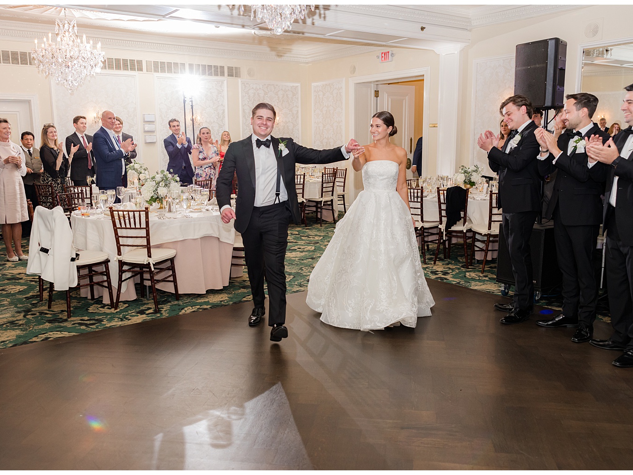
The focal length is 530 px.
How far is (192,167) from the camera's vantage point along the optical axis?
10013 mm

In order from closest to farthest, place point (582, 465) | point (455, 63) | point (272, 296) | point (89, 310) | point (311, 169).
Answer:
point (582, 465)
point (272, 296)
point (89, 310)
point (455, 63)
point (311, 169)

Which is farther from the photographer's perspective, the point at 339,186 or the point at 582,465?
the point at 339,186

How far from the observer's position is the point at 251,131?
12.0 meters

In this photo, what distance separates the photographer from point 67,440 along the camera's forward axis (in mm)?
2774

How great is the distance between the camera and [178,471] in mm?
2502

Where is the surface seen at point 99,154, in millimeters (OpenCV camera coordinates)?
(-2887, -1107, 7081)

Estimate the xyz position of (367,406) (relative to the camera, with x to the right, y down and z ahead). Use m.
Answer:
(0.30, 0.99, 3.09)

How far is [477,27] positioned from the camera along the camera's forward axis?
8.65 meters

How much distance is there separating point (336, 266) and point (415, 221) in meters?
2.59

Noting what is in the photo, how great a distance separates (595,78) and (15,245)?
837 cm

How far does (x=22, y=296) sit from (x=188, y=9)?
3771 millimetres

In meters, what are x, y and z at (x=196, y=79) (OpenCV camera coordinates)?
(-2.58, -3.39, 11.38)

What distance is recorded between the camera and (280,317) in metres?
4.13

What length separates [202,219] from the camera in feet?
17.5

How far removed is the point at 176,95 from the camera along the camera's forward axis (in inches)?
440

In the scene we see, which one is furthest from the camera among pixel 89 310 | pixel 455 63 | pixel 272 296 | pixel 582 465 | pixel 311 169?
pixel 311 169

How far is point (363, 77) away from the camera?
11203 millimetres

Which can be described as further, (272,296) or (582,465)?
(272,296)

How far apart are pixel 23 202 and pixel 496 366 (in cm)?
646

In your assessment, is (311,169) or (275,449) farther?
(311,169)

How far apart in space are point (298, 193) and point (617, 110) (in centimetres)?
519

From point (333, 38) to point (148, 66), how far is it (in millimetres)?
4472
